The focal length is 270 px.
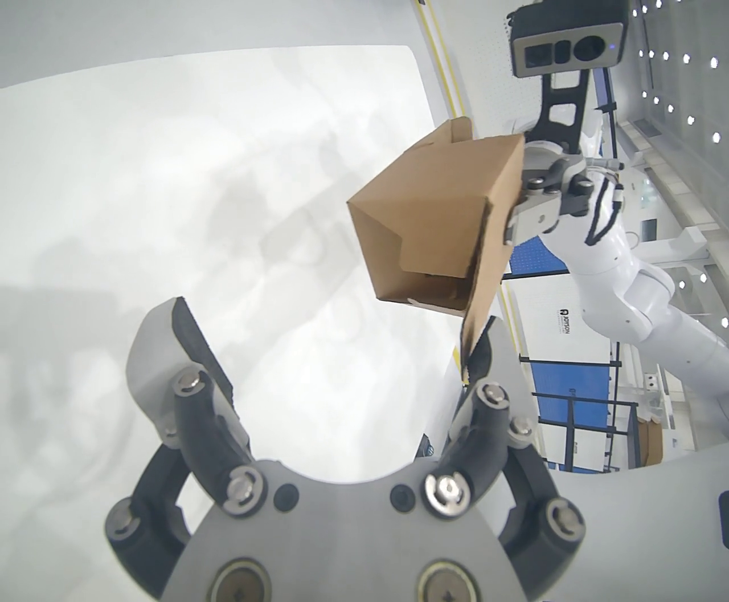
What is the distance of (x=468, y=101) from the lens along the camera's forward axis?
2382mm

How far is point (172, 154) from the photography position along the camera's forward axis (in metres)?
0.192

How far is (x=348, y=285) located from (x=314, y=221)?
0.088m

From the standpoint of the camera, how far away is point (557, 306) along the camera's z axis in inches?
123.77

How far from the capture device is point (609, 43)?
5.43 inches

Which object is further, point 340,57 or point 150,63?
point 340,57

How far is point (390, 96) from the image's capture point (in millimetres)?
438

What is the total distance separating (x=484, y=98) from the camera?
2.305 metres

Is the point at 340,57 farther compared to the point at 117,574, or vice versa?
the point at 340,57

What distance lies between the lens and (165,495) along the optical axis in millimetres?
70

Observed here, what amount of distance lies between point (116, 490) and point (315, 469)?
180 mm

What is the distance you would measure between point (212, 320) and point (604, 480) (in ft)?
1.983

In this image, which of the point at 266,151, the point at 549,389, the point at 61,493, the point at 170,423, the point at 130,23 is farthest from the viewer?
the point at 549,389

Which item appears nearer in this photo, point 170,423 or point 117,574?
point 170,423

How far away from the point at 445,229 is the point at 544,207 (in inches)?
3.08

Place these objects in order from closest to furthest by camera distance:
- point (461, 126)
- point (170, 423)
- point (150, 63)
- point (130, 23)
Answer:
point (170, 423)
point (150, 63)
point (461, 126)
point (130, 23)

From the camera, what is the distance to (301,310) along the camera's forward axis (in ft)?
0.917

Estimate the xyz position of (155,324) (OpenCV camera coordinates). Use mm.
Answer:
(-59, 6, 82)

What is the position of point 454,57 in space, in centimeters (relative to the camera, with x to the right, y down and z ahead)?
(92.2, -215.8, 223.8)

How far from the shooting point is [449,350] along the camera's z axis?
0.604 m

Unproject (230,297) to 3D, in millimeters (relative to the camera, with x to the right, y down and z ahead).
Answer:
(-96, -7, 221)

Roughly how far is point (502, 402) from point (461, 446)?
0.019m

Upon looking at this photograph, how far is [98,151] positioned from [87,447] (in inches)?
7.01
